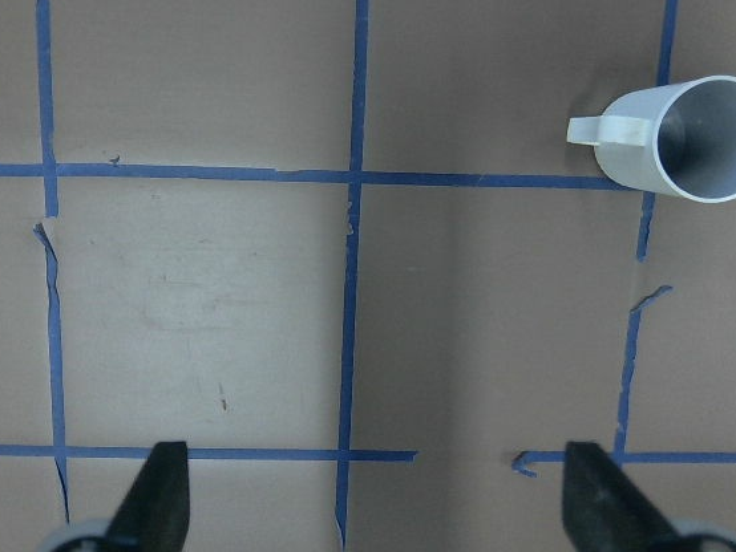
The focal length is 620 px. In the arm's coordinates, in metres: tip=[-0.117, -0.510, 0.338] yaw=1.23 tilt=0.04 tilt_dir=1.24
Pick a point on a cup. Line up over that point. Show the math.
Cup: at (670, 139)
Going straight down, the gripper lands at: (326, 259)
Gap right in the picture ≈ 0.275 m
Gap up in the picture ≈ 0.091 m
Picture right, in the arm's axes = (cos(yaw), sin(yaw)) = (cos(1.23), sin(1.23)) = (0.334, 0.942)
Picture up, in the arm's axes = (-sin(yaw), cos(yaw)) = (-0.942, 0.334)
Move = gap right × picture right + gap up × picture up = 0.275 × (0.334, 0.942) + 0.091 × (-0.942, 0.334) = (0.006, 0.289) m
New position = tip + move = (-0.117, -0.510) + (0.006, 0.289) = (-0.111, -0.221) m
Distance to move = √(0.006² + 0.289²) = 0.289 m
Lined up before moving (within 0.02 m)? 0.289 ≥ 0.02, so no
